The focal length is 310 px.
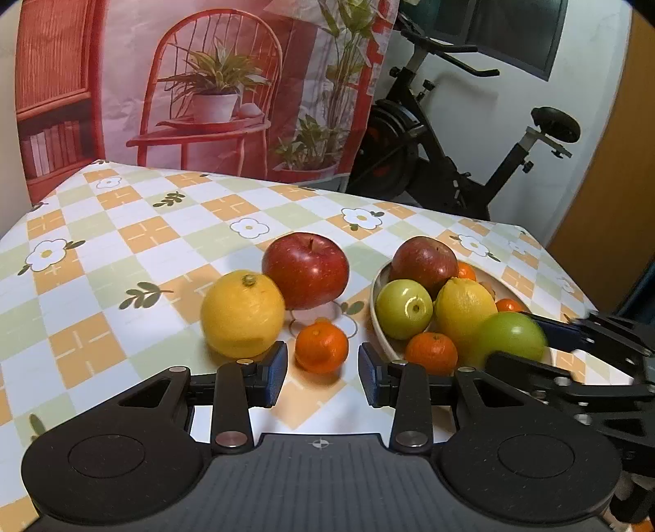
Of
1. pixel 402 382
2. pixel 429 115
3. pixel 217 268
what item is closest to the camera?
pixel 402 382

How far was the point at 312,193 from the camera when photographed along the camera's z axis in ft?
1.434

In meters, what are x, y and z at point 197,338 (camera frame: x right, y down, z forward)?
(-0.090, 0.044, 0.209)

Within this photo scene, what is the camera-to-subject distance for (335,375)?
0.212 metres

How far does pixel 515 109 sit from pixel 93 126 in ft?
5.080

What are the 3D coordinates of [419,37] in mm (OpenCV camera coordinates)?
(360, -876, 821)

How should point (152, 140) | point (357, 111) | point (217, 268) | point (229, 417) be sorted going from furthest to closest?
point (357, 111), point (152, 140), point (217, 268), point (229, 417)

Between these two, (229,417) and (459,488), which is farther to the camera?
(229,417)

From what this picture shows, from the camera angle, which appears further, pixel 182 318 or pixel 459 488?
pixel 182 318

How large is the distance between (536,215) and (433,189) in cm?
53.1

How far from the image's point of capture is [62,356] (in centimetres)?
16.0

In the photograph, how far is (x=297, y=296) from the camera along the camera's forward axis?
22.1 cm

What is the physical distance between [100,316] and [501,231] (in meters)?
0.627

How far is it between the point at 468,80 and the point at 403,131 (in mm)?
479

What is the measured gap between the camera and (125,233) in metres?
0.279

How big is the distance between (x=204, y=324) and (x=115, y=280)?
0.129m

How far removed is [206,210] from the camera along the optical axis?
34.3cm

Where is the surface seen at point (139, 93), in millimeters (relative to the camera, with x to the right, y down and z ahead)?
(-423, -428, 525)

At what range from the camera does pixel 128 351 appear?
0.184 m

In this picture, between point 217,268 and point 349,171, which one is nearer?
point 217,268

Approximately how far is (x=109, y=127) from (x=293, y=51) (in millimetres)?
577

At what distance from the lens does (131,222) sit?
0.294 m

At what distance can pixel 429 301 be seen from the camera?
0.228 m
